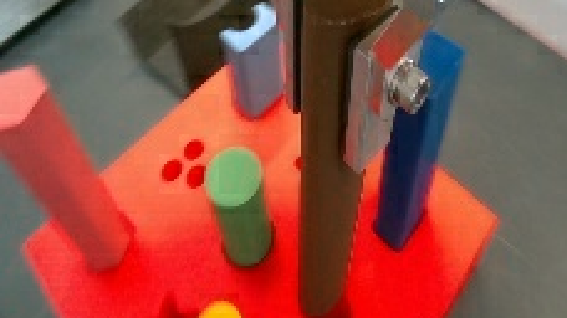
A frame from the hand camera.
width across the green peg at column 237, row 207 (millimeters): 29
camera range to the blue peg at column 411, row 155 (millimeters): 198
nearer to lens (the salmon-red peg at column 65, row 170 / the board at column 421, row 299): salmon-red peg
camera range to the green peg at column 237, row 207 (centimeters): 21
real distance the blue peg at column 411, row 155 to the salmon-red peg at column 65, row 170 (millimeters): 178
